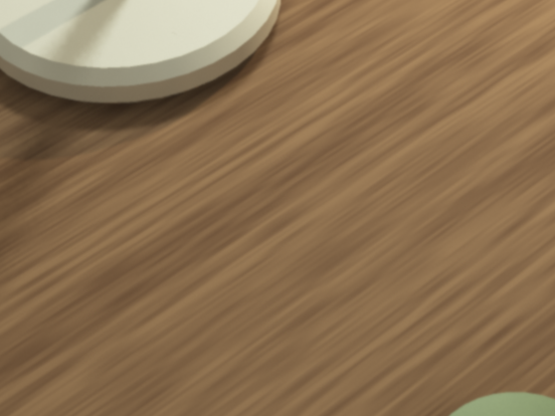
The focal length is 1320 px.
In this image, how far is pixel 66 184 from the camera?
477mm

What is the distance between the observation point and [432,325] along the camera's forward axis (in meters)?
0.426

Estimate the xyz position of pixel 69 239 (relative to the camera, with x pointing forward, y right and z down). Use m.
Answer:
(0.458, -0.072, 0.011)

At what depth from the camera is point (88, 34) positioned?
0.507m

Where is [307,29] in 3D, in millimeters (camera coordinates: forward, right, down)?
(533, 12, -72)

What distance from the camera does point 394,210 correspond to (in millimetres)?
462

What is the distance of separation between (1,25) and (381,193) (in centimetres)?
16.5

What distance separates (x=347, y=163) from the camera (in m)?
0.479

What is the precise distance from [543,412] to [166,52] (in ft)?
0.674

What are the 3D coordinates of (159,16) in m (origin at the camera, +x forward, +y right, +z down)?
(0.513, -0.046, -0.075)

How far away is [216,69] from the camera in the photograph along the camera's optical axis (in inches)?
19.85

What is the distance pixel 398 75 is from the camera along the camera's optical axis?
1.678ft

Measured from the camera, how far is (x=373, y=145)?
19.10 inches

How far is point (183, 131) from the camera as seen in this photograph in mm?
494
